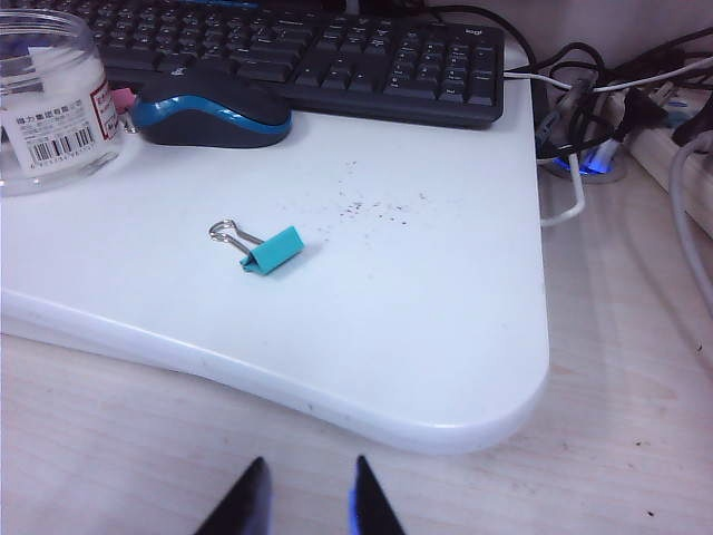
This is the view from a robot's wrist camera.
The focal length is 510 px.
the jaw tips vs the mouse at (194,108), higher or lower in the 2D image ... lower
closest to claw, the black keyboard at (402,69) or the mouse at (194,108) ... the mouse
